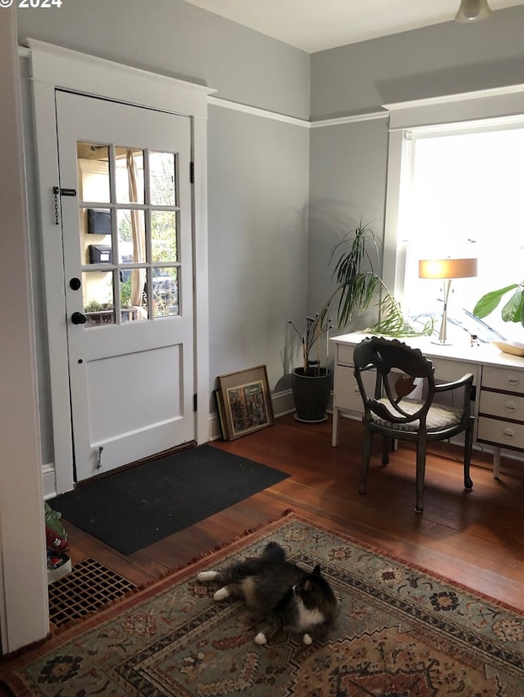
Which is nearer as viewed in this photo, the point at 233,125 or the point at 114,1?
the point at 114,1

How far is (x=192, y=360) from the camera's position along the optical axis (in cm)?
377

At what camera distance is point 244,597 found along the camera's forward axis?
220 cm

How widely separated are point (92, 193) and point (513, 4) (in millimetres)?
2568

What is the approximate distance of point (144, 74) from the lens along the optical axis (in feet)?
10.5

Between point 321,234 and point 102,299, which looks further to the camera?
point 321,234

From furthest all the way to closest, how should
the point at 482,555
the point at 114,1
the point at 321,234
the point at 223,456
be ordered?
the point at 321,234
the point at 223,456
the point at 114,1
the point at 482,555

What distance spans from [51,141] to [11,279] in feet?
4.39

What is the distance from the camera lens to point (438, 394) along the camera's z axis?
13.0ft

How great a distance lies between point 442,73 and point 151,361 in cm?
251

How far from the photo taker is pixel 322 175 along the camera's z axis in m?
4.35

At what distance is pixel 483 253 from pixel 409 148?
2.82ft

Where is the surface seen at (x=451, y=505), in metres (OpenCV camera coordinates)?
(0.97, 0.80, 3.05)

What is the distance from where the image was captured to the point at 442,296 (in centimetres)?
395

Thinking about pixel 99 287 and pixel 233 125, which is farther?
pixel 233 125

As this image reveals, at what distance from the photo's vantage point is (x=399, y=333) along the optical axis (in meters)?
3.85

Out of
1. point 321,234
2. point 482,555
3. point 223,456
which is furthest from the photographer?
point 321,234

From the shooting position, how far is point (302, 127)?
432 cm

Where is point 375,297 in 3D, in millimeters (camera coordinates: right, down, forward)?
(787, -353, 4154)

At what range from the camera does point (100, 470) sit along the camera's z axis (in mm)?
3317

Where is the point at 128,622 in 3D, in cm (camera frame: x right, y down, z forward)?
(-47, 97, 211)

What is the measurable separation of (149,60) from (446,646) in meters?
3.12

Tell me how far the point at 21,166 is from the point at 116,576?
62.7 inches
